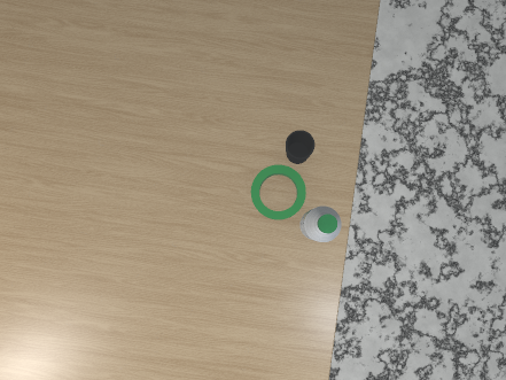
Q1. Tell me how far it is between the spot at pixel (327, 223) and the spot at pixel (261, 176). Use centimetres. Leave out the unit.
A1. 21.4

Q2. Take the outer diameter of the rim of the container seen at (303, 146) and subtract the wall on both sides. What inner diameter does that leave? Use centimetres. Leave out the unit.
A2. 4.9

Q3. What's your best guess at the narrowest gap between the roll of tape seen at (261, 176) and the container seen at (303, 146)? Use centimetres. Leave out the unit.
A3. 1.3

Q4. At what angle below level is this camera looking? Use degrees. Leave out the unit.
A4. 83

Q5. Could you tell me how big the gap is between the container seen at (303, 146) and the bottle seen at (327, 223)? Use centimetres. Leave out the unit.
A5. 9.4

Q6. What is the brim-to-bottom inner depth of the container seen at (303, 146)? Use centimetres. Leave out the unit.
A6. 7.0

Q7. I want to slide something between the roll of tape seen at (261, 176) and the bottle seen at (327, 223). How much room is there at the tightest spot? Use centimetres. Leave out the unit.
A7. 1.3

